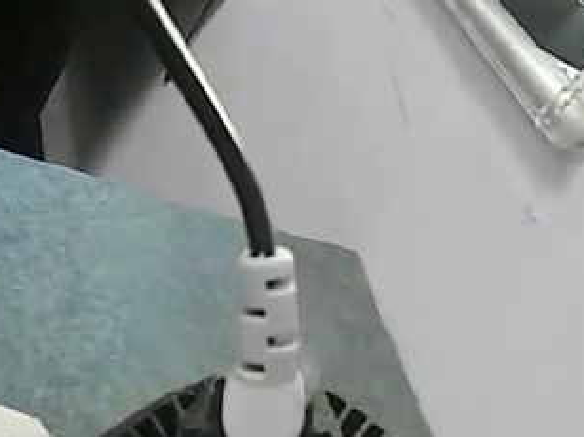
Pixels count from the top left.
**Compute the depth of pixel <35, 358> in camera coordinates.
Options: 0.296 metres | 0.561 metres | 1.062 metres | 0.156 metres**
0.561 metres

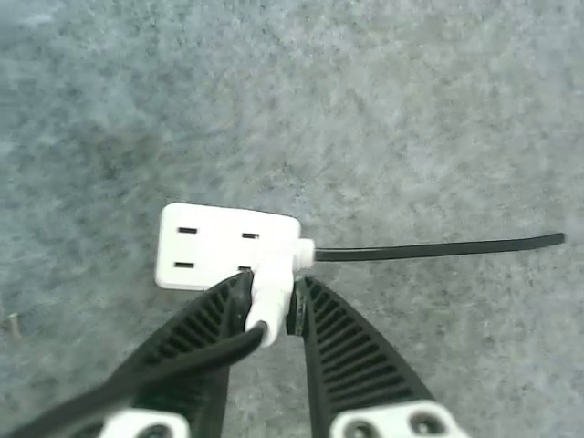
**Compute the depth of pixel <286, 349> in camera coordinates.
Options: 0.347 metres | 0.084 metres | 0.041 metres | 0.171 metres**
0.171 metres

